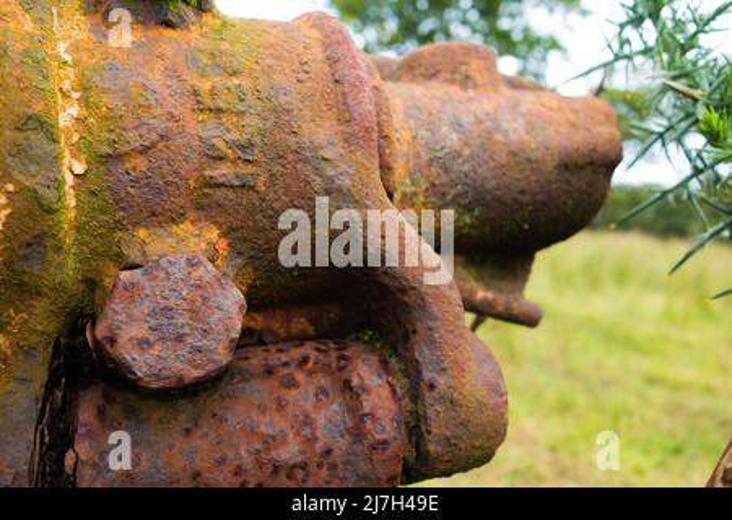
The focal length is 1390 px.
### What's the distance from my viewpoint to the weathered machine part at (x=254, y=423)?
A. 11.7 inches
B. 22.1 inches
A

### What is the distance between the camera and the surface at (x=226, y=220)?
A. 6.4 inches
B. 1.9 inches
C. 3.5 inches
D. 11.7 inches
D

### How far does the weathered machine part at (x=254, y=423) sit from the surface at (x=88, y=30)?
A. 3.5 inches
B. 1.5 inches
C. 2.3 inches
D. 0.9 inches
A

